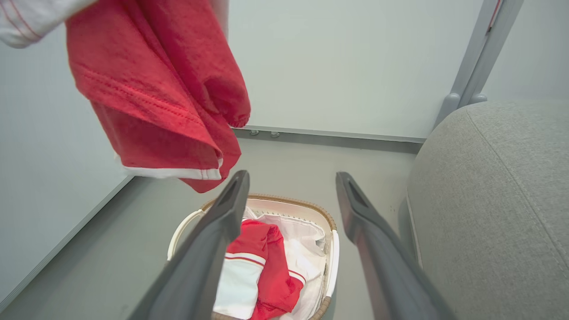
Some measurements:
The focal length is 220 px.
what is distance of the spot at (283, 234) to the camera
Approximately 0.505 m.
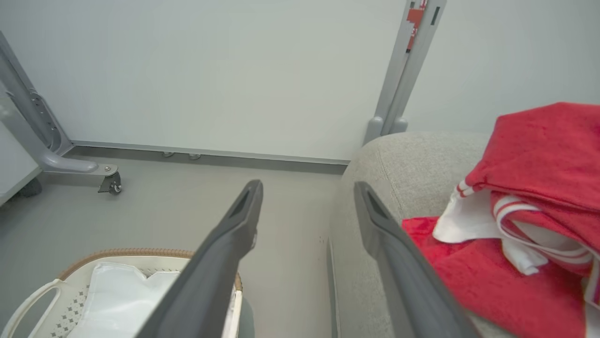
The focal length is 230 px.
what is distance of the seat near (412, 154) to the camera
Approximately 0.320 m.
